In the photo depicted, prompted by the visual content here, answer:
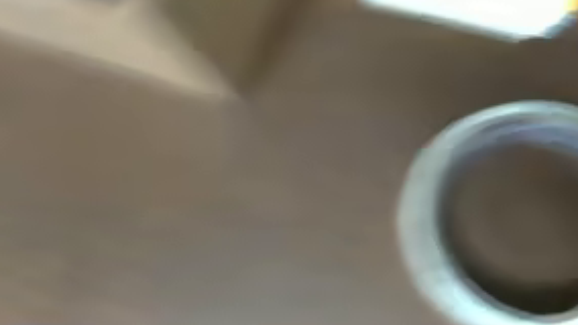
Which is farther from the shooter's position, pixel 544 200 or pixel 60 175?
pixel 60 175

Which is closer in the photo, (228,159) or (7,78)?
(228,159)

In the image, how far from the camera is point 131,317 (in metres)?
0.301

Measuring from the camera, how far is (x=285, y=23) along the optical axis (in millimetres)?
324

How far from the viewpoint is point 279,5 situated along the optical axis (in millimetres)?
316

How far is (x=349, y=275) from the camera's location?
0.280 metres

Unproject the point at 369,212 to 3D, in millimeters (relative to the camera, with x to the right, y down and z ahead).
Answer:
(35, 22, 286)

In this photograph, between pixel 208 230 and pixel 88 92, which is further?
pixel 88 92

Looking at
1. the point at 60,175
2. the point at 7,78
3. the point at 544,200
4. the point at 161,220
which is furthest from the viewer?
the point at 7,78

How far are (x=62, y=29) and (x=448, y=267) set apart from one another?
200 millimetres

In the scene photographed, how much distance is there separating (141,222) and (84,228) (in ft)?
0.098

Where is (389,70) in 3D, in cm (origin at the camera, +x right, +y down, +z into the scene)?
(4.7, -4.3, 30.3)

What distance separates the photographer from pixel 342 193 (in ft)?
0.956

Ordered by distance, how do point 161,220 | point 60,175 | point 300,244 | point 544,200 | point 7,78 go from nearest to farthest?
point 544,200 < point 300,244 < point 161,220 < point 60,175 < point 7,78

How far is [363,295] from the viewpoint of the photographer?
0.276 meters

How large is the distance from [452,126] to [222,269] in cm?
12.0

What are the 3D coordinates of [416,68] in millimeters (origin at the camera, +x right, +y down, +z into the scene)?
(59, -43, 300)

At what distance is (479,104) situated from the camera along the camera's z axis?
287 millimetres

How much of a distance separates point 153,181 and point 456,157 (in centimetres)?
14.2

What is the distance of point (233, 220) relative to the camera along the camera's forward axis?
0.989 feet

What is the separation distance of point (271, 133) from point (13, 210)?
136mm

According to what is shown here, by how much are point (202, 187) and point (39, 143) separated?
0.311 feet

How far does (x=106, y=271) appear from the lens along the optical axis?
0.311 meters
